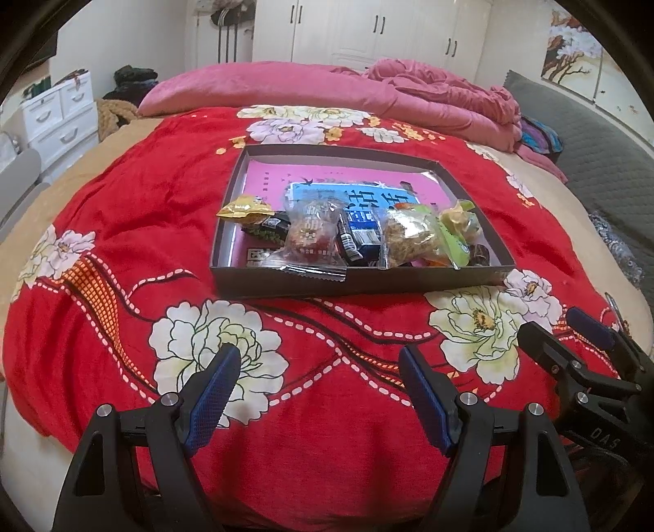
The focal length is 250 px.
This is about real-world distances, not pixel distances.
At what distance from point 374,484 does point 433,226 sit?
20.2 centimetres

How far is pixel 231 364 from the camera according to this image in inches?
3.98

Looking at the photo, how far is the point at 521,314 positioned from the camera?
0.209 meters

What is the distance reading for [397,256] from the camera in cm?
18.7

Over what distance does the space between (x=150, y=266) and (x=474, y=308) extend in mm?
299

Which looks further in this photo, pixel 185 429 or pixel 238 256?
pixel 238 256

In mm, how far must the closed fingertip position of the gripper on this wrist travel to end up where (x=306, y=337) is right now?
49

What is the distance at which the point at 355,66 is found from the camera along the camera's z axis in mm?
1814

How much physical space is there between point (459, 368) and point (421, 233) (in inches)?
4.44

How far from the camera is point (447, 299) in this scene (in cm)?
21.4

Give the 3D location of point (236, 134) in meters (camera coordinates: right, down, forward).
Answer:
(-0.155, -0.264, 0.383)

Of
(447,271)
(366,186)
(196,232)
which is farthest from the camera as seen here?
(366,186)

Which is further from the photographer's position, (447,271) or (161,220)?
(161,220)

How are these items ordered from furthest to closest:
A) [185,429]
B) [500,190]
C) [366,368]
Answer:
[500,190] → [366,368] → [185,429]

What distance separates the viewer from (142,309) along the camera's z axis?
158 millimetres

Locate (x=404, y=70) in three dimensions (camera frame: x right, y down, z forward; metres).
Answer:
(0.335, -0.857, 0.720)

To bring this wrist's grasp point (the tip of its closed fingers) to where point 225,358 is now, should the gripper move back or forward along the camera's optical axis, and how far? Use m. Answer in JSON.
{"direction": "back", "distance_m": 0.034}

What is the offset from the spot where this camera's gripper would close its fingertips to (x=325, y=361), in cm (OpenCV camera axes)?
(0.2, 2.1, 3.7)

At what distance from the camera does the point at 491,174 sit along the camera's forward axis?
0.416 metres

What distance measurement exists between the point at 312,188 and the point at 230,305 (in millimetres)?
186

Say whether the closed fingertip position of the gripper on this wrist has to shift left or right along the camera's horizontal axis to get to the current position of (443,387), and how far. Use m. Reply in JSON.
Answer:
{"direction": "right", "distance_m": 0.044}

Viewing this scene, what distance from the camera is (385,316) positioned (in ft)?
0.651

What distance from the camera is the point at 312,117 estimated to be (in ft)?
1.584

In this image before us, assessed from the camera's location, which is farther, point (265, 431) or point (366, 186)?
point (366, 186)

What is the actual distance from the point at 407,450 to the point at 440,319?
0.372 feet

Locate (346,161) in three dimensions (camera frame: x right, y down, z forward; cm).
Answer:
(3.5, -17.5, 34.0)

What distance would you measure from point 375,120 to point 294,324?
0.519 meters
